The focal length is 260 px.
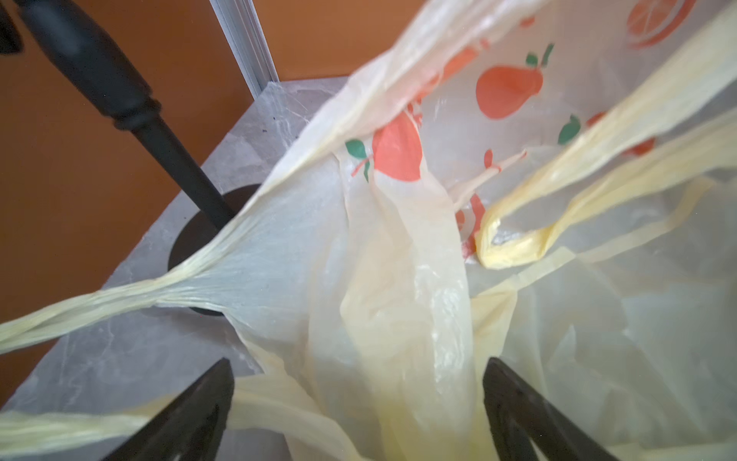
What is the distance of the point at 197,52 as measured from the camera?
33.1 cm

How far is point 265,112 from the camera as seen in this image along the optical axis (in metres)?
0.374

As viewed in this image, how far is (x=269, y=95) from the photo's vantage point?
40.7 centimetres

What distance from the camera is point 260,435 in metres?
0.138

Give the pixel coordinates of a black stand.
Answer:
(119, 79)

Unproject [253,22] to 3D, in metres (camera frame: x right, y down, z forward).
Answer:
(-0.167, -0.295, 0.398)

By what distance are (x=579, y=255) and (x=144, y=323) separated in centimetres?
31.1

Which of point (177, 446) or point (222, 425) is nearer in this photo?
point (177, 446)

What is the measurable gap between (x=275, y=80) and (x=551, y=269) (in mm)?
477

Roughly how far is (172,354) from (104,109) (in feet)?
0.466

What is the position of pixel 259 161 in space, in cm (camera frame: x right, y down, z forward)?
(-11.8, -7.1, 29.8)

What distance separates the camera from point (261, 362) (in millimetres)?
159

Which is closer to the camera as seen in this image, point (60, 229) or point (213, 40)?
point (60, 229)

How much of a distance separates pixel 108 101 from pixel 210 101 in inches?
10.79

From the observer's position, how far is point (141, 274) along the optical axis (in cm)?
22.0

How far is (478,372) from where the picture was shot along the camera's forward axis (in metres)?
0.140

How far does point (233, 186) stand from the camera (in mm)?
276
